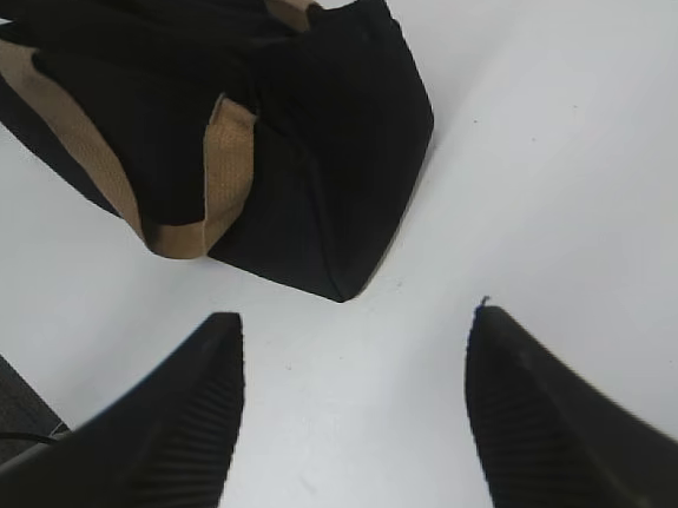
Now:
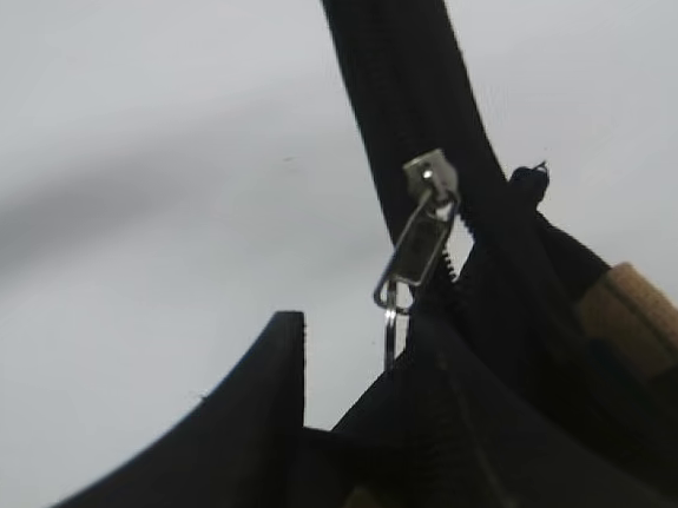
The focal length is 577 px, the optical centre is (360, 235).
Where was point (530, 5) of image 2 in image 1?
out of view
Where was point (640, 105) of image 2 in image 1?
out of view
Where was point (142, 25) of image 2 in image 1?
out of view
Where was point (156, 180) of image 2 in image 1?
out of view
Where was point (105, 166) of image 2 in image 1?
out of view
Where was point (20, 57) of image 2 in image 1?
out of view
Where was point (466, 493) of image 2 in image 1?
on the gripper
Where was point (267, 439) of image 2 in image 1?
on the gripper
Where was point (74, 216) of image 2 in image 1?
out of view
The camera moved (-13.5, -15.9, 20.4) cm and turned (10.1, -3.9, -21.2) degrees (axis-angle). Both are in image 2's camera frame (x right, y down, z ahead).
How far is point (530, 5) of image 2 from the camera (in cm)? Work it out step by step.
In image 1: out of view, so can't triangulate
Depth: about 42.3 cm
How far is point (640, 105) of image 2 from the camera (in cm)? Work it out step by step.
In image 1: out of view, so can't triangulate
Depth: about 38.0 cm
